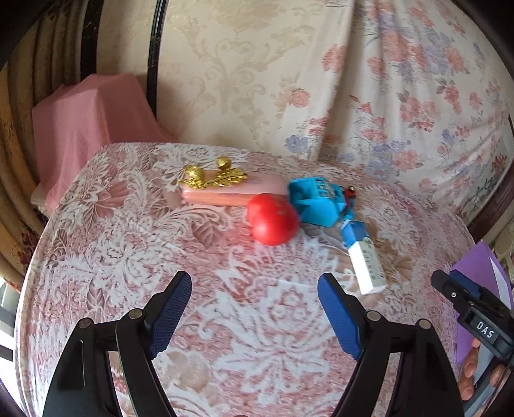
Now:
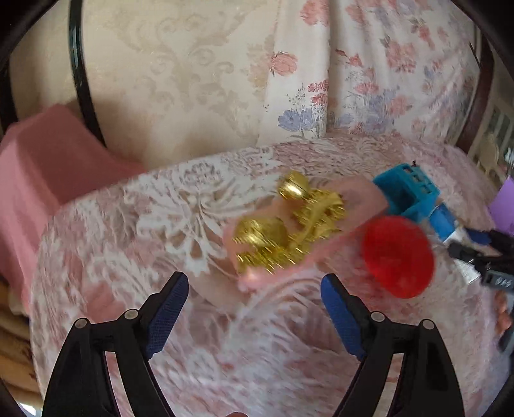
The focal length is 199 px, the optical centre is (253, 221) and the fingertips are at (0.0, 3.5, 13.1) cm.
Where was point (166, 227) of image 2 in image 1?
[167, 169]
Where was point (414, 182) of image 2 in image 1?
[316, 188]
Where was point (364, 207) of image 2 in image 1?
[259, 186]
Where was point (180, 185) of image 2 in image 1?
[185, 154]
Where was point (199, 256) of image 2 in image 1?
[174, 184]
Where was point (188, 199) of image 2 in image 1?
[184, 161]
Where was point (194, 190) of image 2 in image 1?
[190, 159]
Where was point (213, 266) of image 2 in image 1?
[177, 190]
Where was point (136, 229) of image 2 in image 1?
[152, 166]
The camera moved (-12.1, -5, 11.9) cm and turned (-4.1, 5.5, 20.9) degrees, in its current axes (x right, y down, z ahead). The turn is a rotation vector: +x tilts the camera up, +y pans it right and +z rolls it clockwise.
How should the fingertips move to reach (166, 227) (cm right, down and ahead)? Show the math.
In image 1: (167, 169)
Lens distortion: too large to triangulate
Estimated depth ≈ 15.9 cm
Right of the camera ≈ -7.5 cm
Down from the camera ≈ 0.5 cm
Offset = (right, down, depth) - fingertips = (-7.5, 0.5, 15.9) - (0.0, 3.5, 13.1) = (-7.5, -3.0, 2.8) cm
Between the fingers? no
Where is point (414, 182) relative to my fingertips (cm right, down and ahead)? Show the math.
In image 1: (316, 188)
Lens distortion: too large to triangulate
Estimated depth ≈ 14.6 cm
Right of the camera ≈ 15.9 cm
Down from the camera ≈ -3.9 cm
Offset = (right, down, depth) - fingertips = (15.9, -3.9, 14.6) - (0.0, 3.5, 13.1) = (15.9, -7.4, 1.5) cm
Between the fingers? no
